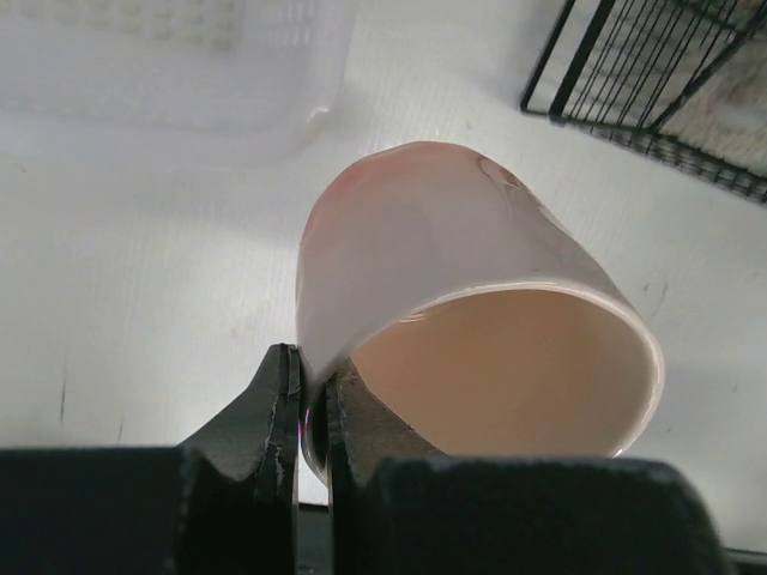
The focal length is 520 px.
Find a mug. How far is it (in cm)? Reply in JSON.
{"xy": [454, 294], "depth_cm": 10.6}
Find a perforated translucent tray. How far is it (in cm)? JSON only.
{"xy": [137, 80], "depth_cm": 28.5}
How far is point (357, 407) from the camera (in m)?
0.093
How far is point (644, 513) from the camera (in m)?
0.030
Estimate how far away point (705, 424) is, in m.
0.430
